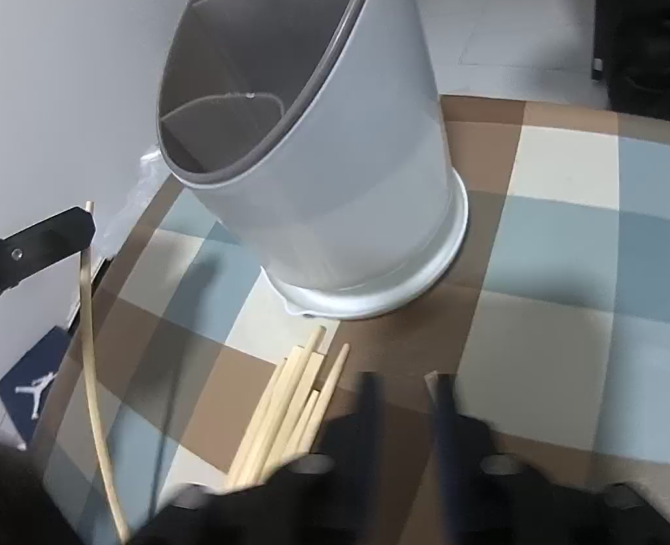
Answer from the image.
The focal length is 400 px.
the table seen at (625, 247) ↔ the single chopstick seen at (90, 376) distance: 10 in
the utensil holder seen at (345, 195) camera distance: 5 in
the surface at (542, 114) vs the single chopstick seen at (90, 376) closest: the single chopstick seen at (90, 376)
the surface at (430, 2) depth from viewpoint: 50 in
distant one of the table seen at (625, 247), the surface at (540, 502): the table seen at (625, 247)
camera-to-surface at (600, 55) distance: 28 in
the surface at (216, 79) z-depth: 6 in
